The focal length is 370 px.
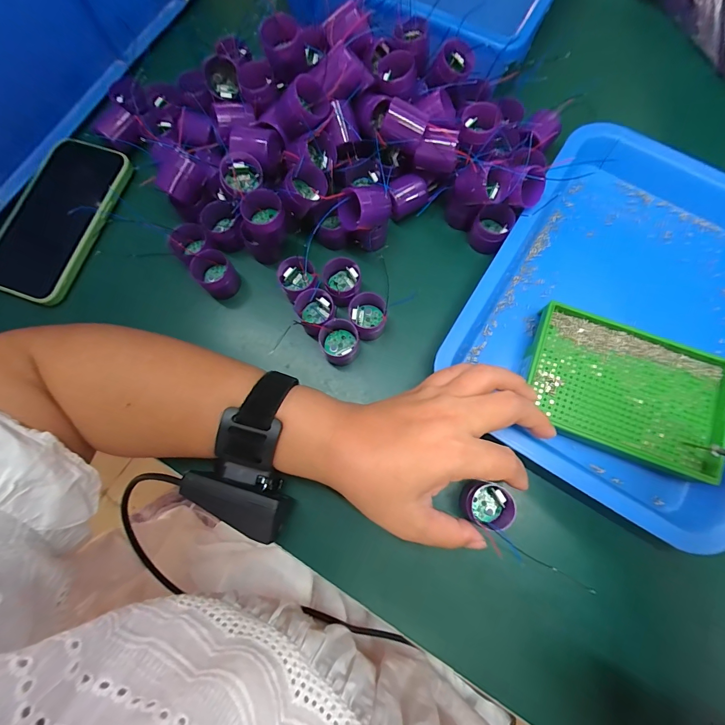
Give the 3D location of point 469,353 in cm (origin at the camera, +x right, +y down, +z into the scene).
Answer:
(8.4, -0.7, 28.9)

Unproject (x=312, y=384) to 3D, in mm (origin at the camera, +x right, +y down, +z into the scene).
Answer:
(-39, 17, 287)

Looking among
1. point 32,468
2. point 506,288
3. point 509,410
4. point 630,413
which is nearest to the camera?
point 32,468

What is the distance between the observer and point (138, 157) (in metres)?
0.348

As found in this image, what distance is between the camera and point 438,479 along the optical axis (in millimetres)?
203

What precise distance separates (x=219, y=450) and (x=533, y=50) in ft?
1.521

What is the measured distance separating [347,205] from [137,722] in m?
0.301

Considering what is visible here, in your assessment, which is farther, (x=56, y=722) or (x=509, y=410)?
(x=509, y=410)

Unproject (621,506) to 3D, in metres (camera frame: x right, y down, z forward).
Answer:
(0.177, 0.098, 0.250)

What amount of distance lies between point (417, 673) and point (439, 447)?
0.208m

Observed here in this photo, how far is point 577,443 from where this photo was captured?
0.904 ft

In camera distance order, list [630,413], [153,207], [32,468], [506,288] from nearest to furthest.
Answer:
[32,468] < [630,413] < [506,288] < [153,207]

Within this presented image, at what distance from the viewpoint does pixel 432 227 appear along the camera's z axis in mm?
323

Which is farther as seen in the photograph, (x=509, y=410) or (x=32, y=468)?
(x=509, y=410)

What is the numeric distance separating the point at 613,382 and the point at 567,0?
0.393 m

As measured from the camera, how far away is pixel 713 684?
0.706 feet

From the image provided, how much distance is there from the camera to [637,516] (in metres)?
0.246

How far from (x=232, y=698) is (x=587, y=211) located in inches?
16.07

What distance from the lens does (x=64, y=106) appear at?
332mm

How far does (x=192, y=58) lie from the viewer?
31.2cm

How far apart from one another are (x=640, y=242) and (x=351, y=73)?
0.883 feet

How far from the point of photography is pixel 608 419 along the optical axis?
0.857 feet

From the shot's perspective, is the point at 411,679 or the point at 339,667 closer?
the point at 339,667
